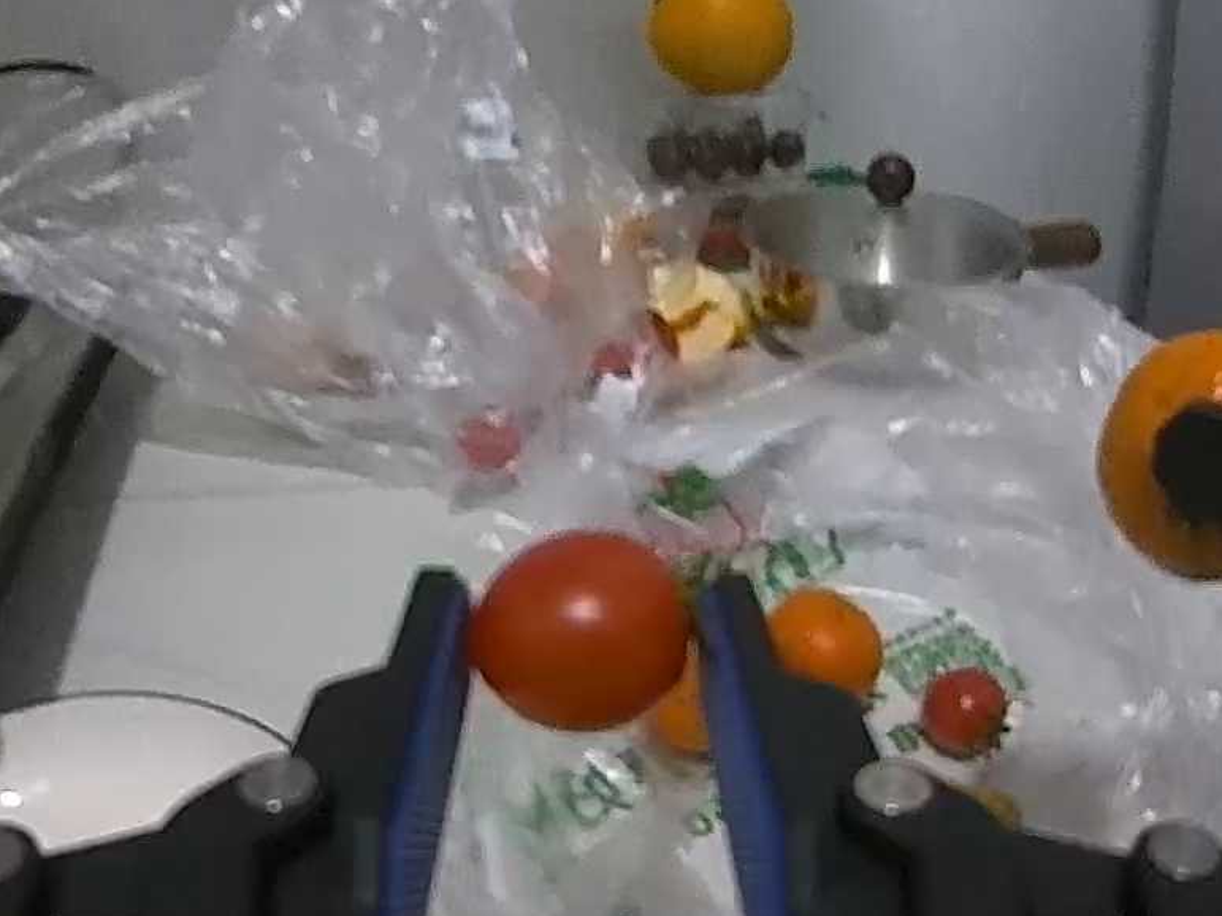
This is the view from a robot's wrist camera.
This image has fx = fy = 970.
1. Suppose a person claims the red tomato near 577,636 is farther from the lens than the yellow fruit near 718,27. Is that person right or wrong?
wrong
2. Which way should the camera pan to bring the plastic bag near 357,235 to the centre of the view, left or right?
left
3. Which of the yellow fruit near 718,27 or the red tomato near 577,636 survives longer if the picture is cropped downward from its top?
the red tomato
4. In a left-right mirrored copy of this photo, which side shows the plastic bag near 357,235, left or right?
right
5. True or false: the red tomato near 577,636 is not smaller than the yellow fruit near 718,27 in real life?
false
